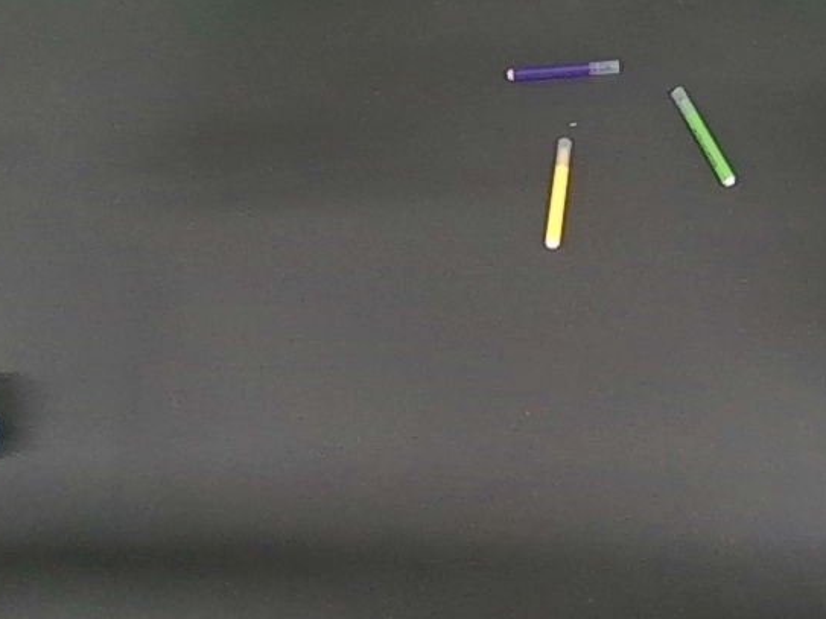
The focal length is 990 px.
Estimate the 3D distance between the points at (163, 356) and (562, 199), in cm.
46.9
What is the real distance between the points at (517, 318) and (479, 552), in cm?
24.6
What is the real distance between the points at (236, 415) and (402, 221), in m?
0.28
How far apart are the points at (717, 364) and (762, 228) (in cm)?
16.4
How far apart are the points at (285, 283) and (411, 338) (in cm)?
15.7
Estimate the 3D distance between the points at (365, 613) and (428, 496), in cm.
12.7
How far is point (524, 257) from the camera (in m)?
1.10
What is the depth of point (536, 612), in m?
0.97
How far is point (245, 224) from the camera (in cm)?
112.8
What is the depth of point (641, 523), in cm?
99.9
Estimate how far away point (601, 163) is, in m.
1.14
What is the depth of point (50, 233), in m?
1.13
